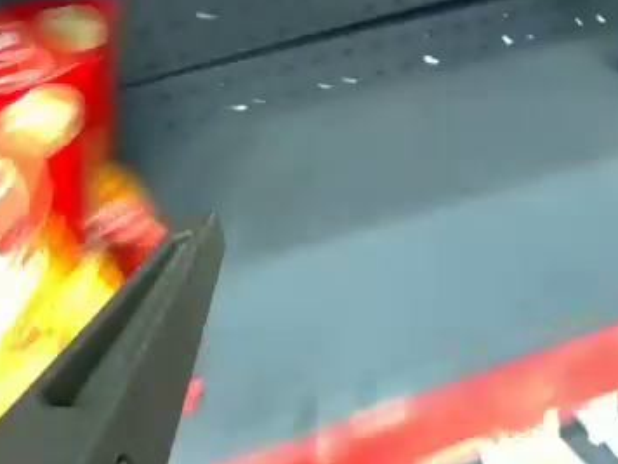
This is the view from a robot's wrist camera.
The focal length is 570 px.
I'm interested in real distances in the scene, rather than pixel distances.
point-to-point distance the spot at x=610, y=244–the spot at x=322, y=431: 19.3 cm
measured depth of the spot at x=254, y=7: 41.0 cm
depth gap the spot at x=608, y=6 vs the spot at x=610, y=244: 15.8 cm
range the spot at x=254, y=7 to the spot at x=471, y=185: 19.4 cm
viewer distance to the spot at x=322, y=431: 25.8 cm
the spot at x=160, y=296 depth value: 10.4 cm
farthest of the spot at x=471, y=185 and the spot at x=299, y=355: the spot at x=471, y=185
